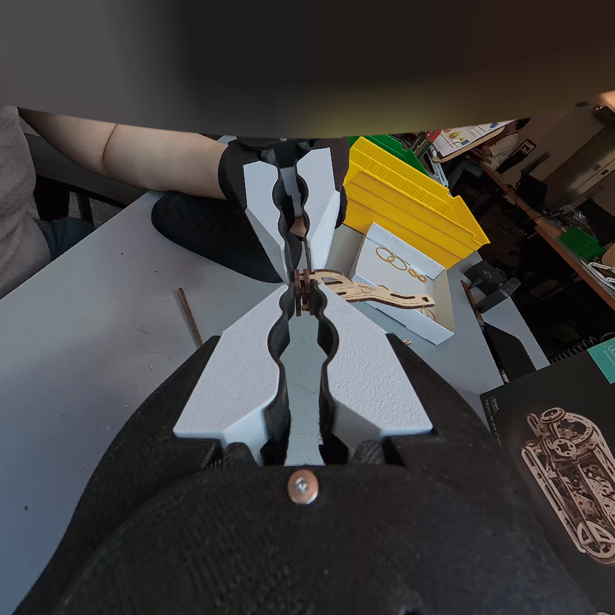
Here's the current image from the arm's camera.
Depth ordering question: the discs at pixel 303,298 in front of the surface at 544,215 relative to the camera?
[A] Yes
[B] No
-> A
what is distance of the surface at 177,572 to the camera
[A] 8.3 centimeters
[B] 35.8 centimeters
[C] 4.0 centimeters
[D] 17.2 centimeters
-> C
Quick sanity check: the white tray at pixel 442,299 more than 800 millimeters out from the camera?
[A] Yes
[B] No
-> B
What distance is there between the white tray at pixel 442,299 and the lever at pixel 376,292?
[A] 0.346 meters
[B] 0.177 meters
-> A
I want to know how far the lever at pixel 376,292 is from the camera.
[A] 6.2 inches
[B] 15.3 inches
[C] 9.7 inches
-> A
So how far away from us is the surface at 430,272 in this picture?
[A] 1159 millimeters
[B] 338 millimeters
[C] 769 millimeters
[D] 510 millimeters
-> D
